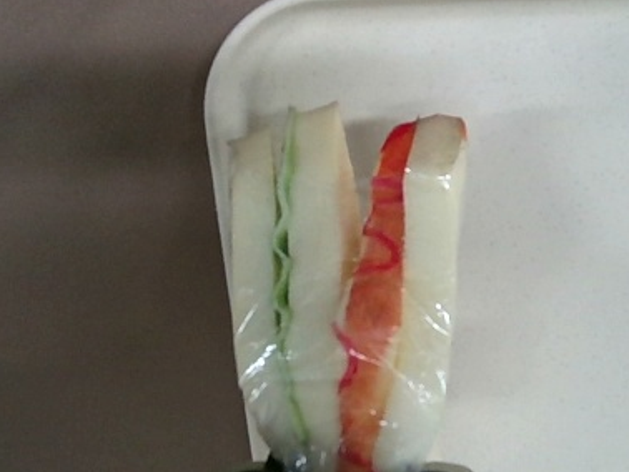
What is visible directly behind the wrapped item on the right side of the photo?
A pale, cream-coloured tray

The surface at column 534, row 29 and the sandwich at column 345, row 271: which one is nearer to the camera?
the sandwich at column 345, row 271

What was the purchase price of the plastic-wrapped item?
The photo cannot show this.

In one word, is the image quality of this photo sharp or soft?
Soft

